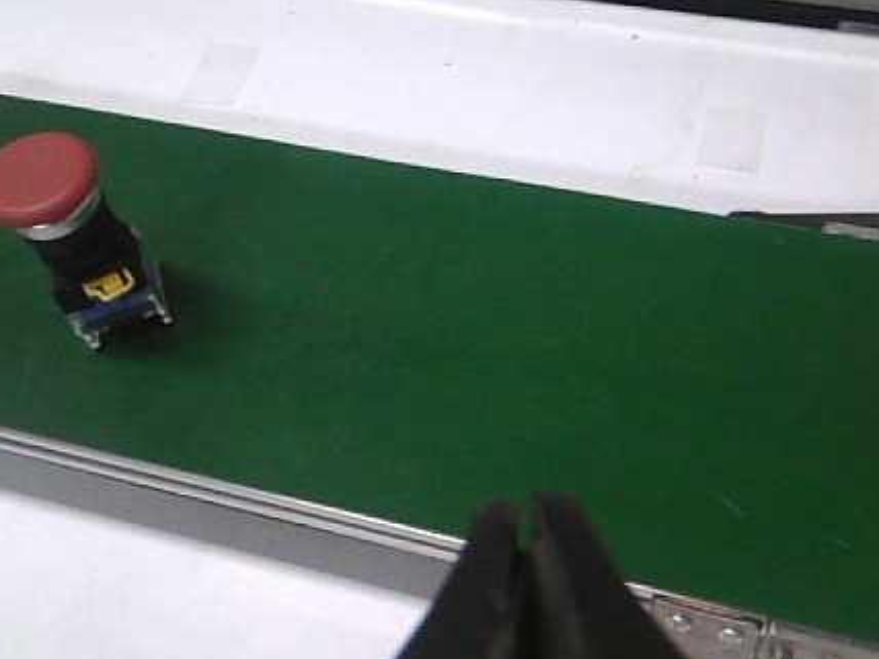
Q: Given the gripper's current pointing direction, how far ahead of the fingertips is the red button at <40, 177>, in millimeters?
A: 209
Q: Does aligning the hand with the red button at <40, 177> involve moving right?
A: No
